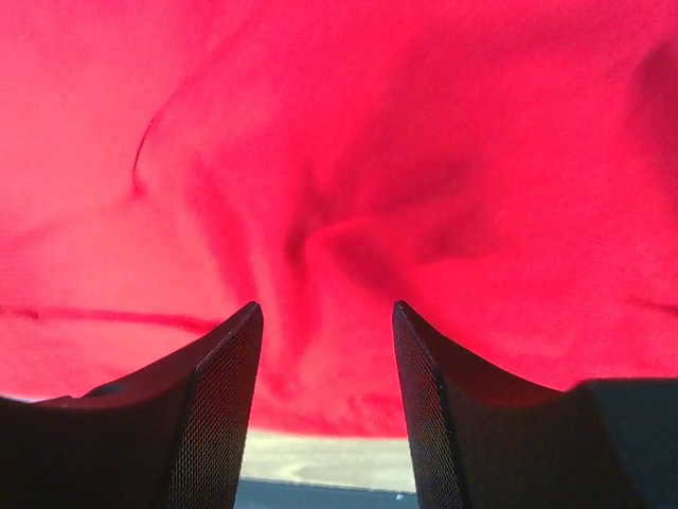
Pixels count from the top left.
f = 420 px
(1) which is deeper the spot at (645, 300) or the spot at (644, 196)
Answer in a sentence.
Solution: The spot at (645, 300) is more distant.
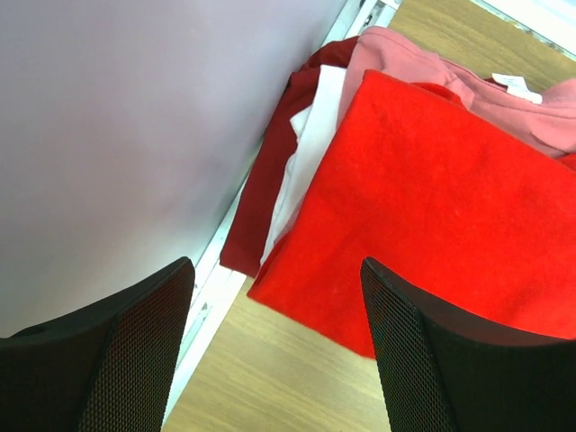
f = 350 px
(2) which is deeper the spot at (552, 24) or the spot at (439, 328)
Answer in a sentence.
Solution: The spot at (552, 24) is more distant.
